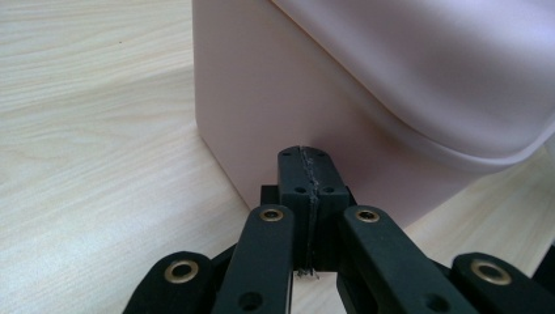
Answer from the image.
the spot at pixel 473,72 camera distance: 6.2 centimeters
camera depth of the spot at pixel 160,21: 29.5 centimeters
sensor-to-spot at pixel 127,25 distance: 27.9 centimeters
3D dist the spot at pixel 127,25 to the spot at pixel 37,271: 23.5 centimeters
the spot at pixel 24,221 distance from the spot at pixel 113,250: 5.0 centimeters
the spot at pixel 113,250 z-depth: 15.3 centimeters
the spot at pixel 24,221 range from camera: 15.2 centimeters
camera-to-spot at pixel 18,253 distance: 14.3 centimeters
